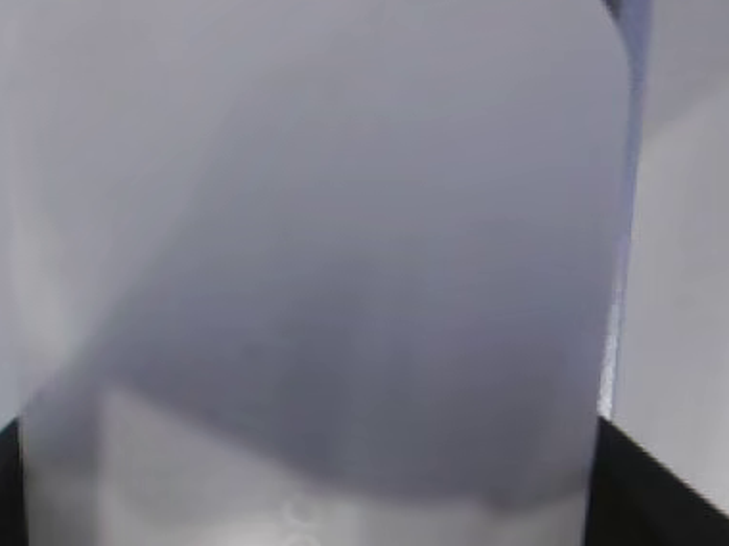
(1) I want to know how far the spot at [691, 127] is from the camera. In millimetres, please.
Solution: around 155 millimetres
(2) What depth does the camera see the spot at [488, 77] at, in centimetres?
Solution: around 9.1 centimetres
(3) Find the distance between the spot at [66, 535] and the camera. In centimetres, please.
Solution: around 10.0 centimetres
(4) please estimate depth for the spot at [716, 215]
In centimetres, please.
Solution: around 15.9 centimetres
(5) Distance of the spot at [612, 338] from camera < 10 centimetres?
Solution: no
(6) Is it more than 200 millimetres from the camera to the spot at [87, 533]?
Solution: no
